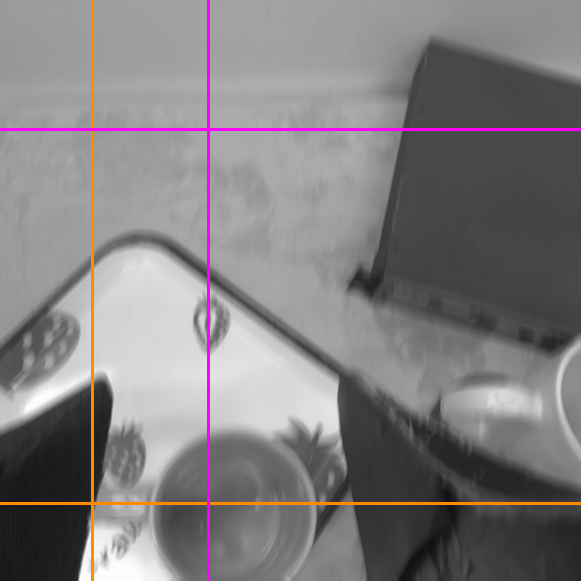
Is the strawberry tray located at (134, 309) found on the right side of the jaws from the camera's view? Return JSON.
{"answer": false}
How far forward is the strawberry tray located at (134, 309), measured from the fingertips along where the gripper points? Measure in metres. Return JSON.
{"answer_m": 0.196}
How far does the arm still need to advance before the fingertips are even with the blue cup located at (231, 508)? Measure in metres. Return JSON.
{"answer_m": 0.055}
